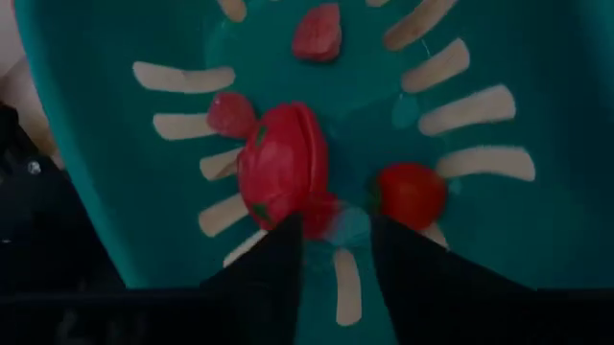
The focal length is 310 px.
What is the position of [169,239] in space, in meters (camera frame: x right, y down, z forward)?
(-0.061, 0.028, 0.135)

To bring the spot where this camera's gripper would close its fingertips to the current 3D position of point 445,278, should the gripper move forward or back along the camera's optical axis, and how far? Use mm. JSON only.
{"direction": "back", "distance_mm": 48}

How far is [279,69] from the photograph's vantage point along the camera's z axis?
0.187 meters

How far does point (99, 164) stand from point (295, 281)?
9.0 cm

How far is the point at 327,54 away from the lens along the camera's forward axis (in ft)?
0.582

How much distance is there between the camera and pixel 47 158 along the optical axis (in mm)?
221

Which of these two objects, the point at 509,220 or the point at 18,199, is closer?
the point at 509,220

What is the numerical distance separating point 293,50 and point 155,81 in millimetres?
78

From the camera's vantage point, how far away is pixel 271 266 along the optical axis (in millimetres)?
67

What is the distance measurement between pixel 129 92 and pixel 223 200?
0.068m

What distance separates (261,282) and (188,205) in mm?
100

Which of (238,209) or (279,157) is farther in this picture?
(238,209)

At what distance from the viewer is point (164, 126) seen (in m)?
0.152

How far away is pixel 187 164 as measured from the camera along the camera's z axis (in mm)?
156

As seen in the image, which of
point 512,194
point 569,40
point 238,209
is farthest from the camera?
point 238,209

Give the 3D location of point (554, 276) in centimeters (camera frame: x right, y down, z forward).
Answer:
(9.1, 3.7, 11.3)

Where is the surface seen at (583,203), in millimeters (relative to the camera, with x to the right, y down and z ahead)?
(93, 10, 104)

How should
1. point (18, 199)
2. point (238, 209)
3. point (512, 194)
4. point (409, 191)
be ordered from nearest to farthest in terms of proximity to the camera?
point (512, 194)
point (409, 191)
point (238, 209)
point (18, 199)

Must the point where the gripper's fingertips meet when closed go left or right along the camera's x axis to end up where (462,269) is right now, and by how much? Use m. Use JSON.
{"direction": "right", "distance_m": 0.022}

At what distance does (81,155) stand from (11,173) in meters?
0.158

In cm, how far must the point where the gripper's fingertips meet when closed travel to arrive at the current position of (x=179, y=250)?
7.5

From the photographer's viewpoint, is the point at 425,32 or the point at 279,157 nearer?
the point at 279,157

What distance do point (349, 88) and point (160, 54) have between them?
103mm

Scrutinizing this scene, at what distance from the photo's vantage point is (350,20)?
17.6 centimetres

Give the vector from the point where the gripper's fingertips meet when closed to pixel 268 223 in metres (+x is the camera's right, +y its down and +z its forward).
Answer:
(-0.028, 0.002, 0.025)

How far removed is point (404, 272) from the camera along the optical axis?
7.8 cm

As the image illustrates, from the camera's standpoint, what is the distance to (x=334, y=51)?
0.583 feet
